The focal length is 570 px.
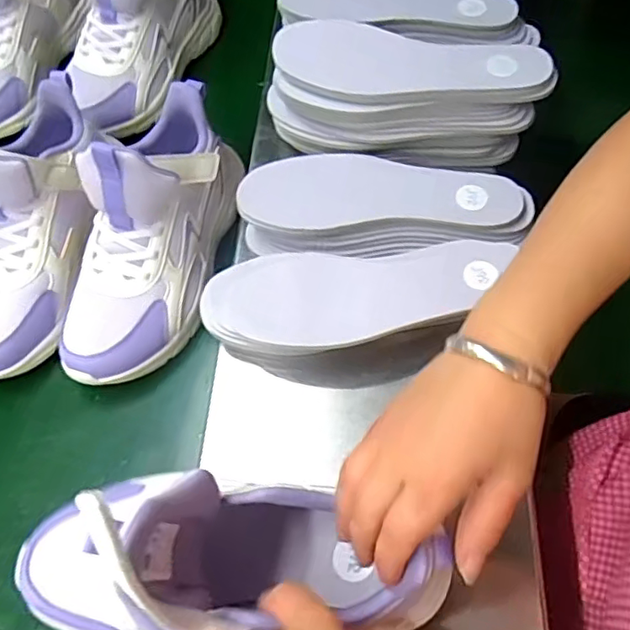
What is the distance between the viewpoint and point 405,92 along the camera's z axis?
1.518ft

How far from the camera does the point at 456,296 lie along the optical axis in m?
0.429

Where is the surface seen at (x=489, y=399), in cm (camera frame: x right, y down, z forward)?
(7.8, 3.8, 25.3)

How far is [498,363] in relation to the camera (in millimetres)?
262

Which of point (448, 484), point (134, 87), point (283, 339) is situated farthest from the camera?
point (134, 87)

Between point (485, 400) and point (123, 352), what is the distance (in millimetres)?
311

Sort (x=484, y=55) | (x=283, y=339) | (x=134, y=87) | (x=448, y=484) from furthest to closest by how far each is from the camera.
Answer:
(x=134, y=87) → (x=484, y=55) → (x=283, y=339) → (x=448, y=484)

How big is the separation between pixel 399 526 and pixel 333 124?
1.153ft

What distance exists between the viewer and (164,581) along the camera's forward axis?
0.296 meters

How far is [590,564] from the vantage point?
44.9 centimetres

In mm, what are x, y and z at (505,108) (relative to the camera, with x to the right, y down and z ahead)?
(163, -176, 469)

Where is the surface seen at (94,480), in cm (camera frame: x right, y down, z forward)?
(-16.6, 12.5, 45.9)

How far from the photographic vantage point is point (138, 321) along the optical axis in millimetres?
470

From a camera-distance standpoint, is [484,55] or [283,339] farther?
[484,55]

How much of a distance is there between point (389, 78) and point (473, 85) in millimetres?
70

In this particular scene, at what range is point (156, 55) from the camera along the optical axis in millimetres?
615

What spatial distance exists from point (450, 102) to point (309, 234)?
0.536 ft

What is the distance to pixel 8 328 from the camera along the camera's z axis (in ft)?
1.541

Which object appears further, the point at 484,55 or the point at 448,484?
the point at 484,55

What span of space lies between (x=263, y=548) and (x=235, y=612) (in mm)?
112

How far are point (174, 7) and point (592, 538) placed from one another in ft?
2.137

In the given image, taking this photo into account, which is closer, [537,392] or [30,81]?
[537,392]

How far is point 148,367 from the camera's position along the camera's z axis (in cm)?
47.8
